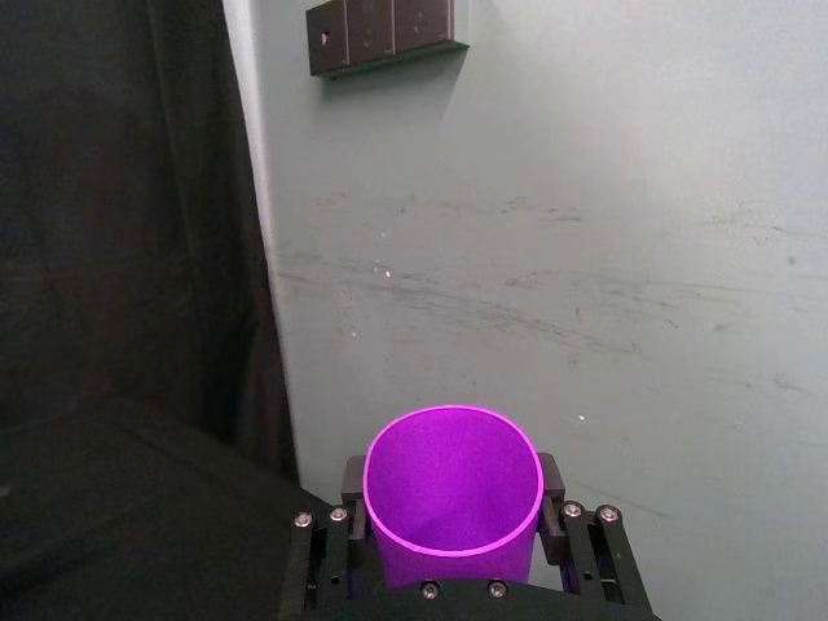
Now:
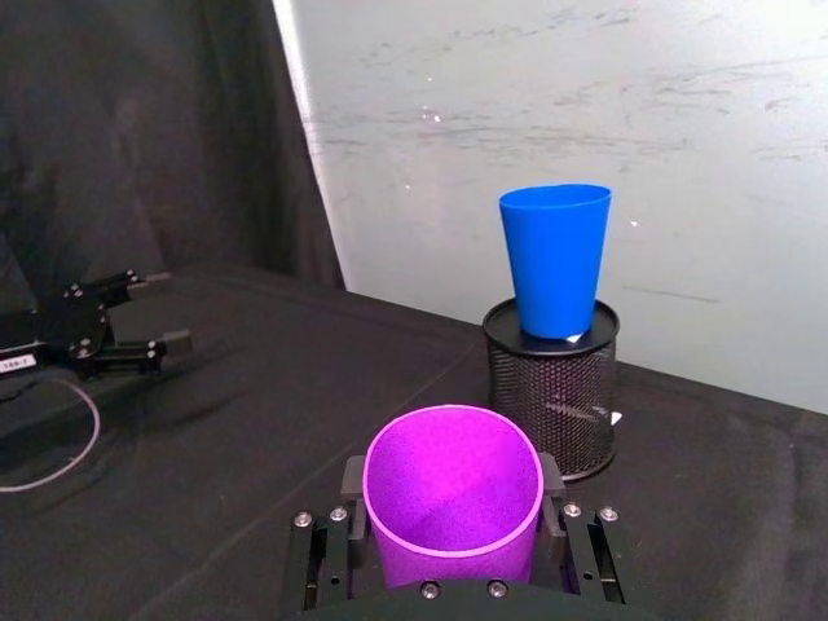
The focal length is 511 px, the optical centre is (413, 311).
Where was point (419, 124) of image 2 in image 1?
[370, 276]
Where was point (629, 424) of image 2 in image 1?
out of view
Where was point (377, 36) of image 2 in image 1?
[335, 185]
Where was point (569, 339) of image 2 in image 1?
out of view
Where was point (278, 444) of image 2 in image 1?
out of view
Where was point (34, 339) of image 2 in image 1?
out of view
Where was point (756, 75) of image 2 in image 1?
[704, 296]
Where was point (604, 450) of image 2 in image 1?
out of view
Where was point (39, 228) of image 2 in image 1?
out of view
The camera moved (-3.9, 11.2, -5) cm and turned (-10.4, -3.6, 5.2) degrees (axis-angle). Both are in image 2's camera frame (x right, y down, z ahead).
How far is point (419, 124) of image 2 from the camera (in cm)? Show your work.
Same point in image 1: (370, 276)
Lens distortion: small
Corrected for the turn = (370, 276) rotated by (10.4, 3.6, -5.2) degrees = (394, 184)
Shift in y = 184 - 124 = 60 px
Pixels from centre = 184 - 311 = -127 px
Depth = (focal length * move down - pixels from centre * move ahead) / shift = (511 * 11.2 - (-127) * (-5)) / 60 = (5723.2 - 635) / 60 = 5088.2 / 60 = 84.8 cm
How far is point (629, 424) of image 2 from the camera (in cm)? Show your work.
Same point in image 1: out of view, so can't triangulate
Depth ~ 37.3 cm
